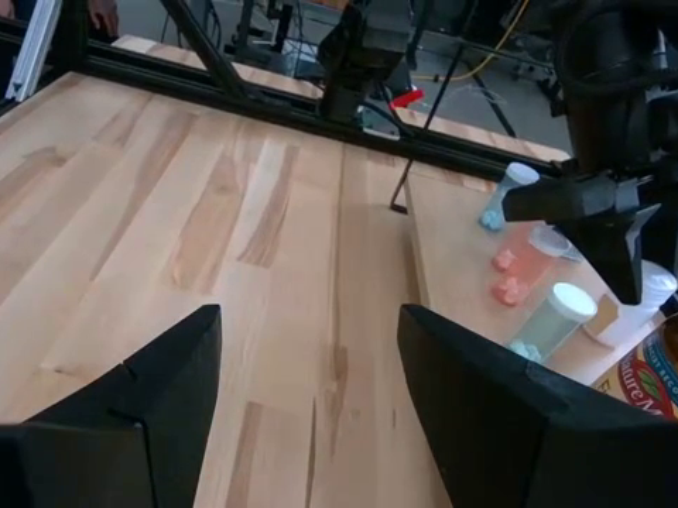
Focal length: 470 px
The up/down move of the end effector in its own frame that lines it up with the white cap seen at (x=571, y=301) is 6.4 centimetres down.
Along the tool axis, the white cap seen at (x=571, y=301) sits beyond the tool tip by 14.6 centimetres.
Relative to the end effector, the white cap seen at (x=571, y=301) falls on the right.
